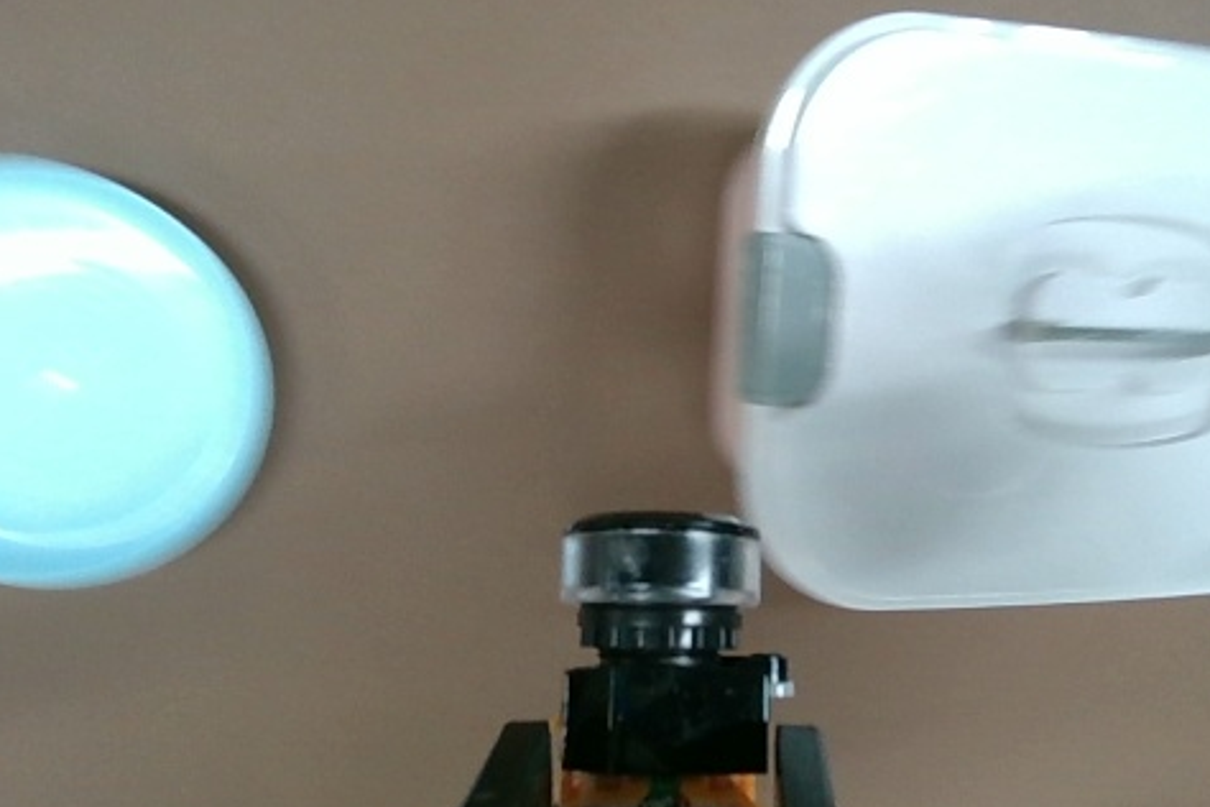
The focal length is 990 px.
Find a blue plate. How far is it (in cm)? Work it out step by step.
Location: (85, 397)
Edge pixels: (84, 172), (84, 583)
Size in pixels = 583 - 172 = 411 px
Real size: about 18.4 cm
Depth = focal length * real size / size in pixels = 990 * 18.4 / 411 = 44.3 cm
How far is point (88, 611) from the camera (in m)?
0.468
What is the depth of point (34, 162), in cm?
42.2
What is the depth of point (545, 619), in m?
0.530
